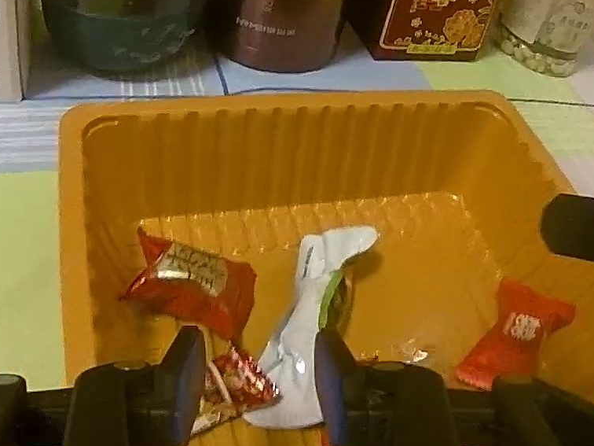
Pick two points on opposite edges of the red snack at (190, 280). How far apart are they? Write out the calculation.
Real size: about 3.5 cm
Edge pixels: (178, 318), (201, 250)
Size in the image = sqrt((201 - 178)^2 + (318 - 250)^2) = 72 px
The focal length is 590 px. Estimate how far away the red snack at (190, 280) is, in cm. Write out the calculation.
Depth = focal length * real size / size in the image = 590 * 3.5 / 72 = 28.7 cm
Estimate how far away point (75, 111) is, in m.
0.287
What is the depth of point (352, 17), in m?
0.497
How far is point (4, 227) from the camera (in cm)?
30.2
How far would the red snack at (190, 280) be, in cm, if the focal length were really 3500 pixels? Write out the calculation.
Depth = focal length * real size / size in the image = 3500 * 3.5 / 72 = 170.1 cm
